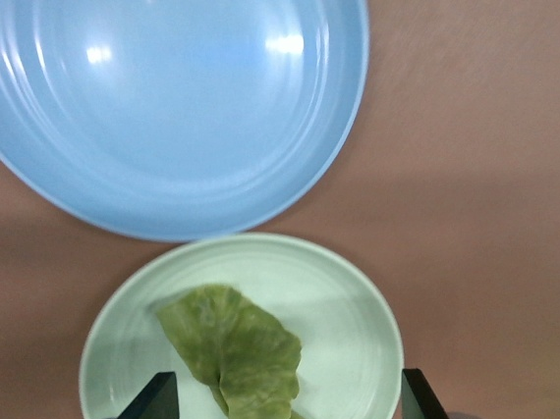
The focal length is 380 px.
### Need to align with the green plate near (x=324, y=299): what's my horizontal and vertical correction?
Right 0.017 metres, up 0.008 metres.

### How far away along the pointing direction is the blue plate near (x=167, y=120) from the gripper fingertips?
0.066 metres.

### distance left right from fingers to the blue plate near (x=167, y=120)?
Left 0.073 metres.

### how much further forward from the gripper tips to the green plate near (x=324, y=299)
0.089 metres.

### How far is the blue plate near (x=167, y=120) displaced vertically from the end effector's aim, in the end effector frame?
Up 0.119 metres.

